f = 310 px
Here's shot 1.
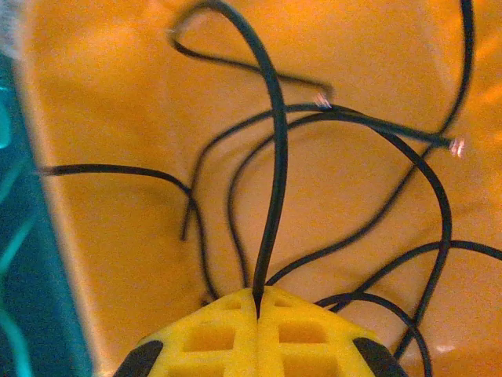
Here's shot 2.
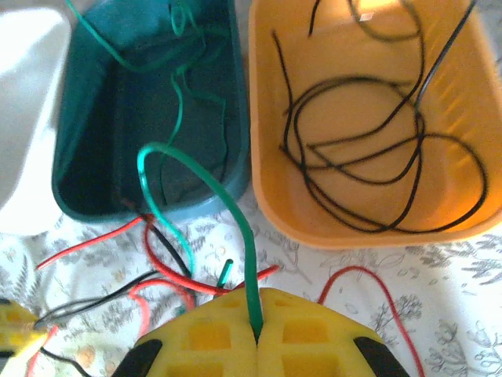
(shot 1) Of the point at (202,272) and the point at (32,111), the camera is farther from the point at (202,272).
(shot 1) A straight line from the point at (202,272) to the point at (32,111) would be 10.1 cm long.
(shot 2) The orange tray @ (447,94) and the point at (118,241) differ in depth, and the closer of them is the orange tray @ (447,94).
